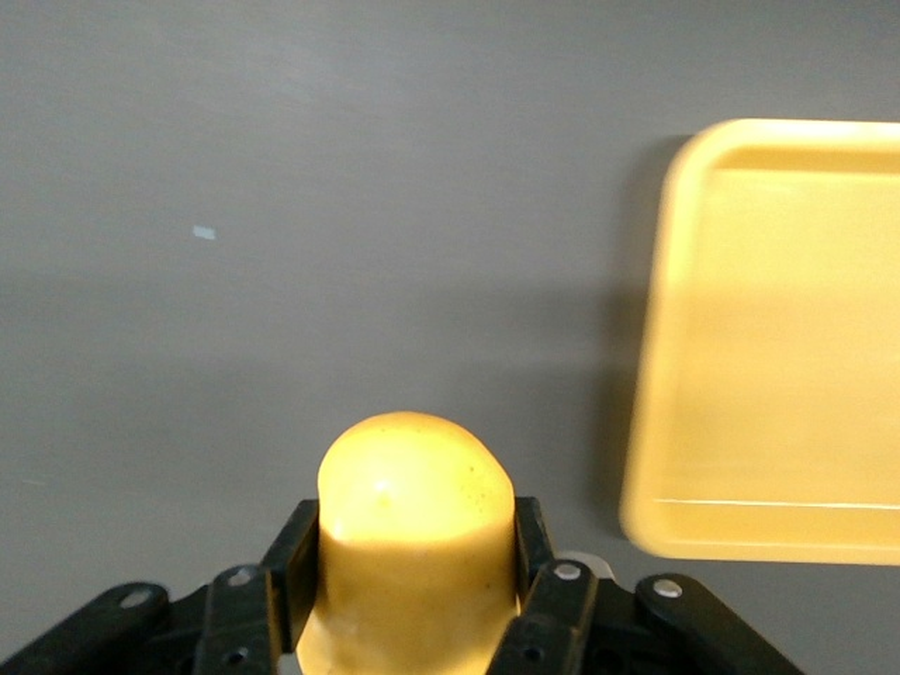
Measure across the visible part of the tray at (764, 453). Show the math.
Real size ≈ 25.8 cm
Edge pixels: (760, 559), (771, 120)
Apparent size = √((771 - 760)² + (559 - 120)²) = 439 px
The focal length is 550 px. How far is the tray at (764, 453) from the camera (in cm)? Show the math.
Depth = focal length · real size / apparent size = 550 · 25.8 / 439 = 32.3 cm
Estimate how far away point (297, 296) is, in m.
0.33
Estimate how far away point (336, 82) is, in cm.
29.7
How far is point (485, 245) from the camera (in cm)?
32.0
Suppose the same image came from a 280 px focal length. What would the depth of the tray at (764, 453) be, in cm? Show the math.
Depth = focal length · real size / apparent size = 280 · 25.8 / 439 = 16.5 cm
